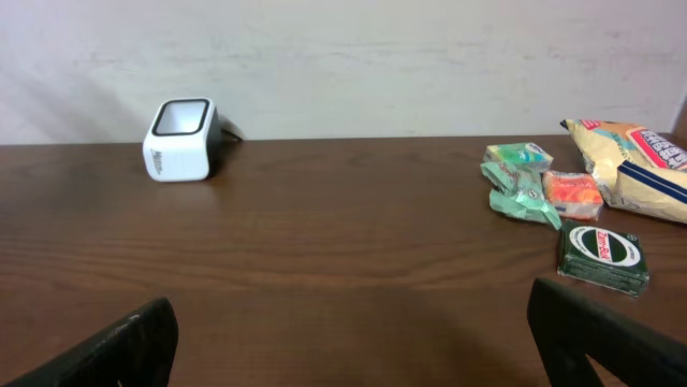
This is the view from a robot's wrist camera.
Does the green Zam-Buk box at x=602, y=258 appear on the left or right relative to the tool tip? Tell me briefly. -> Right, judging by the image.
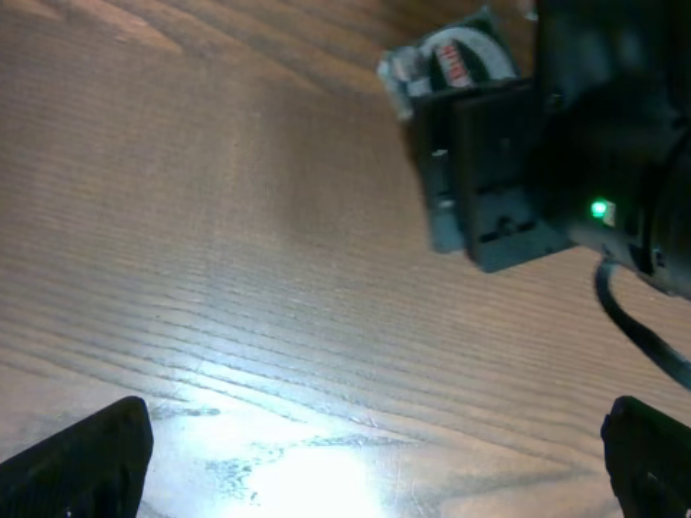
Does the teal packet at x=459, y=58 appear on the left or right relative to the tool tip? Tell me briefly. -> Right, judging by the image.
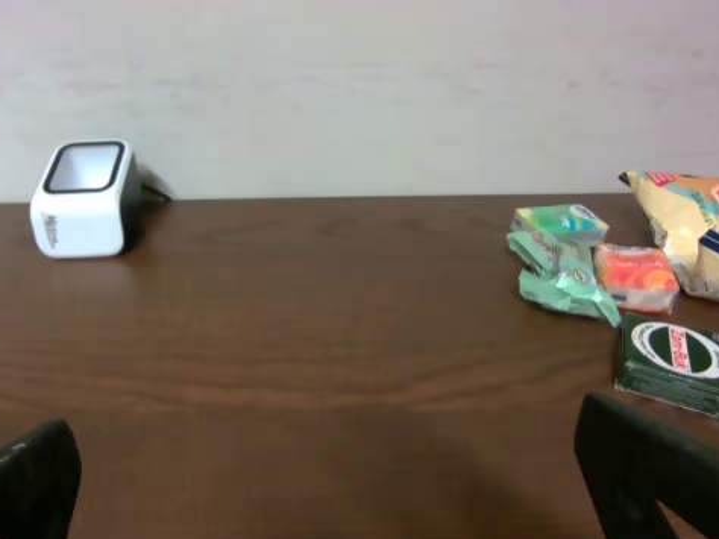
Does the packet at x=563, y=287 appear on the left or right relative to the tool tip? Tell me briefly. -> Right, judging by the image.
